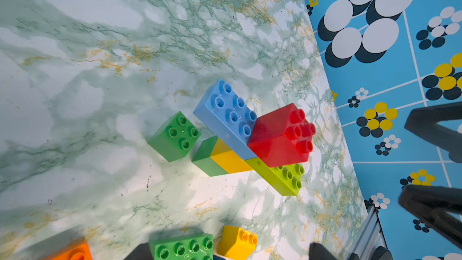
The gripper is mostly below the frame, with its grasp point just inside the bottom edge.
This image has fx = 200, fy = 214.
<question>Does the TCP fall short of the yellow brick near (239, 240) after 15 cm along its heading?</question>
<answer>no</answer>
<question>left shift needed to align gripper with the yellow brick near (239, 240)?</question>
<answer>no</answer>
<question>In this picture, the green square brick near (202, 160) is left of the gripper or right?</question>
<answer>left</answer>
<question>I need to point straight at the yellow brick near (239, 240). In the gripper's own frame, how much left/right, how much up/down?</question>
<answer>right 1.6 cm, down 10.6 cm</answer>
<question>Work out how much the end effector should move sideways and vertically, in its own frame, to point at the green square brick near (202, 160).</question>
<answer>left 2.6 cm, down 2.9 cm</answer>
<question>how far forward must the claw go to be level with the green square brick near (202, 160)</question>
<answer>12.9 cm</answer>
